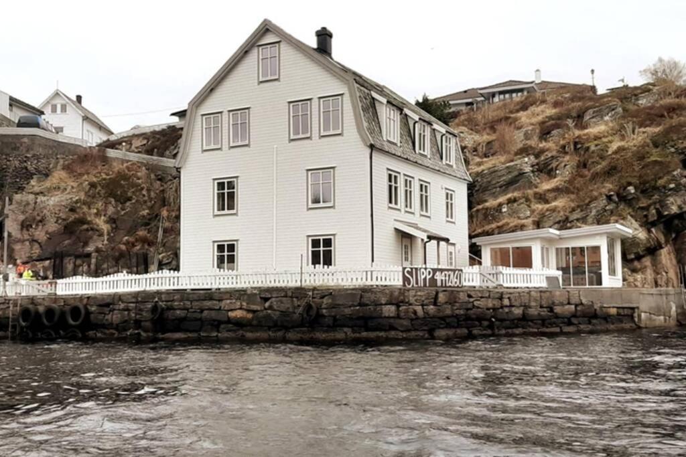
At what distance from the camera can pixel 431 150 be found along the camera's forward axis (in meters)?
35.4

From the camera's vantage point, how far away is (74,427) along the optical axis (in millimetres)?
10141

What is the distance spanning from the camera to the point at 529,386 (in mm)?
13391

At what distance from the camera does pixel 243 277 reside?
25375mm

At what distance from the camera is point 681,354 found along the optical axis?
60.8ft

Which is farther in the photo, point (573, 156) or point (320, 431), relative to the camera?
point (573, 156)

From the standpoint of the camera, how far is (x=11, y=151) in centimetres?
4938

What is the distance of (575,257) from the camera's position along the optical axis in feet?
105

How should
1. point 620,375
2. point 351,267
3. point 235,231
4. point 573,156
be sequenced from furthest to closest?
point 573,156, point 235,231, point 351,267, point 620,375

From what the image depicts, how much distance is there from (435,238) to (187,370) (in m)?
15.8

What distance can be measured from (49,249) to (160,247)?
6.73 metres

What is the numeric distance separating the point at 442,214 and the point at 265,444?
88.9 ft

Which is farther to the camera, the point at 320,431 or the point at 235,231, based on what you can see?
the point at 235,231

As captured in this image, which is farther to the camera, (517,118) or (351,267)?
(517,118)

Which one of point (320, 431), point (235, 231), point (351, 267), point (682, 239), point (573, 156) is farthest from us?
point (573, 156)

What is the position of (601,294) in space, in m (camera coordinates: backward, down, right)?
(-27.38, 2.62, 10.34)

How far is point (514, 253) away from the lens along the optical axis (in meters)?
33.3

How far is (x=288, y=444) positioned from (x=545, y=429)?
3619 millimetres

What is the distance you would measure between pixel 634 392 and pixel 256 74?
22.8 meters

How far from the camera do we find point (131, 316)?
86.1 feet

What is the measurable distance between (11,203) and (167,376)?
3657 centimetres

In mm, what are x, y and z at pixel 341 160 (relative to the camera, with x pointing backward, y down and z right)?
(-28922, -2855, -71)

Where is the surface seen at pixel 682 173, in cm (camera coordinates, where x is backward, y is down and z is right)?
(-3675, -295, 1823)
